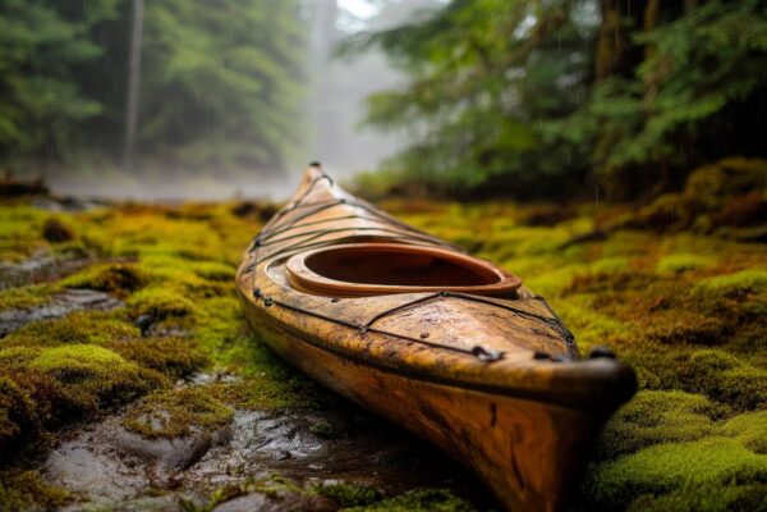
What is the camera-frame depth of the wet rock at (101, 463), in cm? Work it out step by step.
Edges: (56, 448), (133, 495)
Actual span across the view ≈ 33.4 cm
Span in pixels = √((133 - 56)² + (495 - 448)²) = 90 px
Focal length ≈ 490 px
Distance from the camera = focal length × actual span / span in pixels = 490 × 33.4 / 90 = 181.8 cm
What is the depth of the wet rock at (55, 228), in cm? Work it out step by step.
Edges: (41, 234), (73, 234)
Actual span across the view ≈ 36.8 cm
Span in pixels = 73 - 41 = 32 px
Distance from the camera = focal length × actual span / span in pixels = 490 × 36.8 / 32 = 563.5 cm
